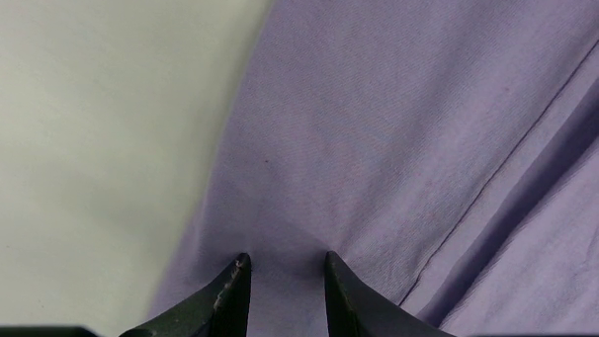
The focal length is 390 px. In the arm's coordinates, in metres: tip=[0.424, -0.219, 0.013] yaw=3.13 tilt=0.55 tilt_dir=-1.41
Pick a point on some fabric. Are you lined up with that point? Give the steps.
Fabric: pixel (408, 104)
Going straight down, the gripper lands at: (284, 257)
Gap right in the picture ≈ 0.042 m
Gap up in the picture ≈ 0.058 m
Picture right, in the arm's axes = (cos(yaw), sin(yaw)) = (cos(3.13), sin(3.13)) = (-1.000, 0.012)
Picture up, in the arm's axes = (-sin(yaw), cos(yaw)) = (-0.012, -1.000)
Move = gap right × picture right + gap up × picture up = 0.042 × (-1.000, 0.012) + 0.058 × (-0.012, -1.000) = (-0.043, -0.057) m
Target = tip + move = (0.424, -0.219) + (-0.043, -0.057) = (0.381, -0.276) m
Distance to move = √((-0.043)² + (-0.057)²) = 0.071 m
Lined up (within 0.02 m)? 0.071 ≥ 0.02, so no
